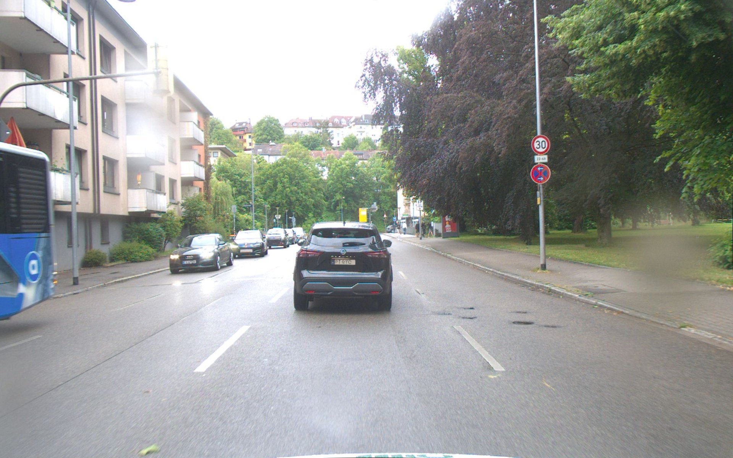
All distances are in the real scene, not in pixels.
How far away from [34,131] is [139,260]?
9.31 meters

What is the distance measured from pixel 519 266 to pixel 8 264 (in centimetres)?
1594

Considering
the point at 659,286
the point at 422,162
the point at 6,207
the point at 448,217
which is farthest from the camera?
the point at 448,217

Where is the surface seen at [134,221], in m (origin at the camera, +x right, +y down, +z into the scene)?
(-13.54, -0.20, 35.11)

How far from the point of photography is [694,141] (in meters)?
16.5

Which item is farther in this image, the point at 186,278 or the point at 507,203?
the point at 507,203

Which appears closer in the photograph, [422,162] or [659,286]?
[659,286]

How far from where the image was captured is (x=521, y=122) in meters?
28.5

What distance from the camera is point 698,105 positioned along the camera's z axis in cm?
1553

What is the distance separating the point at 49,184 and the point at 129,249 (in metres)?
21.1

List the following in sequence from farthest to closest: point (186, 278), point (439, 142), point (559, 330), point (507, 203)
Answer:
point (439, 142)
point (507, 203)
point (186, 278)
point (559, 330)

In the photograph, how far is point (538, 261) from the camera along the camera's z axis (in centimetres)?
2326

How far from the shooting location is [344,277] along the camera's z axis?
10.5 meters

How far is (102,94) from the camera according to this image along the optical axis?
2925cm

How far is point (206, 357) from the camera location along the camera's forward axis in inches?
289

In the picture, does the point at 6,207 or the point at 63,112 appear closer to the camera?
the point at 6,207

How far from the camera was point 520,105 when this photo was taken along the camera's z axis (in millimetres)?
23906

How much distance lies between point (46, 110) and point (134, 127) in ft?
47.2

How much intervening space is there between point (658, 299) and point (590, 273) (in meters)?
5.49

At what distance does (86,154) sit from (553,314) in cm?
2329

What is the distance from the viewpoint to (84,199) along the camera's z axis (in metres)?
26.8

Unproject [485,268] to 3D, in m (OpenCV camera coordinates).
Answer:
(4.20, 1.55, 23.04)

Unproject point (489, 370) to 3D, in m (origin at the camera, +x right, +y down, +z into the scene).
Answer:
(1.26, 1.49, 6.63)
